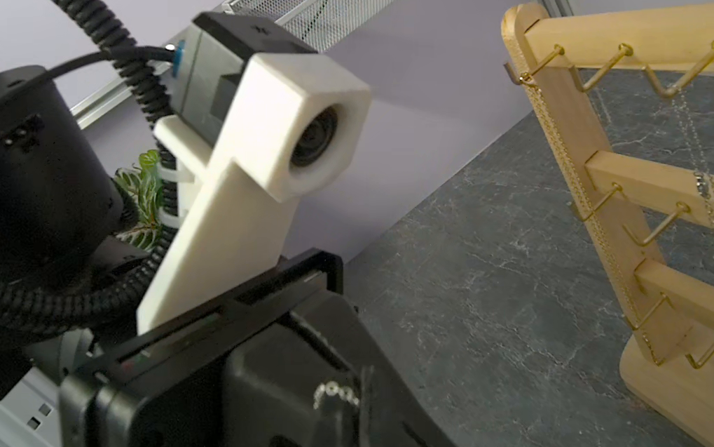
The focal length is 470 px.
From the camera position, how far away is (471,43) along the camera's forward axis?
0.74 metres

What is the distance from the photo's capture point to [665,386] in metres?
0.36

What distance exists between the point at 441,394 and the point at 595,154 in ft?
0.95

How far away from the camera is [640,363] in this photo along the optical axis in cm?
38.0

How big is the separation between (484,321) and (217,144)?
1.487 ft

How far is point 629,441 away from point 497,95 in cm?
75.4

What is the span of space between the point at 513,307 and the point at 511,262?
0.06 m

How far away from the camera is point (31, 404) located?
0.37 meters

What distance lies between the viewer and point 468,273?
576mm

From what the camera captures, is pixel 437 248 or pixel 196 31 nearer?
pixel 196 31

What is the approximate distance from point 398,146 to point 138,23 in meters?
0.42

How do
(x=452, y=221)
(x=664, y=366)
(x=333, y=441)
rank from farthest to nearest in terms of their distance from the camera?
(x=452, y=221) → (x=664, y=366) → (x=333, y=441)

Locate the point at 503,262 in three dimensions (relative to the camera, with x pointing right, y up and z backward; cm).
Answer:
(16.7, -3.6, -55.6)

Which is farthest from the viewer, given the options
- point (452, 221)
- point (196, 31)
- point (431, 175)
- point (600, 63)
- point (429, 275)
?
point (431, 175)

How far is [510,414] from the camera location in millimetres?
431

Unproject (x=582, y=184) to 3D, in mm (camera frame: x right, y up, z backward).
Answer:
(130, 23, -273)

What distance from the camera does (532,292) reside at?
19.84 inches

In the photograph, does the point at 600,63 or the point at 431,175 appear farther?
the point at 431,175

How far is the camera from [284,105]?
0.09 m

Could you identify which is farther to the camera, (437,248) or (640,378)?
(437,248)

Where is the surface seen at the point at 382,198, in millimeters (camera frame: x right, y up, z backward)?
(42, 44, -781)

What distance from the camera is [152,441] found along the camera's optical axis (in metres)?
0.10

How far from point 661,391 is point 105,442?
14.81 inches
